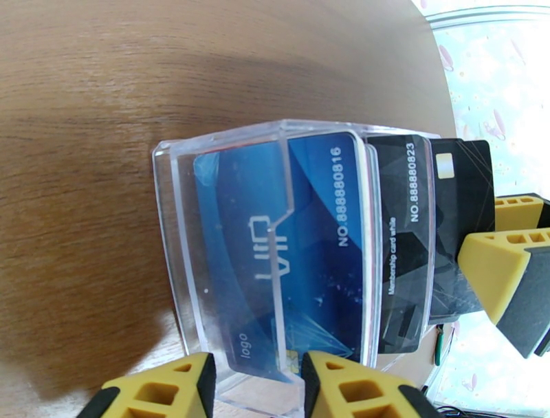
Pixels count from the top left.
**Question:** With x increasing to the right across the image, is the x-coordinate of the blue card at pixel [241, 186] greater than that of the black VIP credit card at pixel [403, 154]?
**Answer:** no

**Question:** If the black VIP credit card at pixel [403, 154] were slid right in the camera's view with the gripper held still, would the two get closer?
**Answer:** no

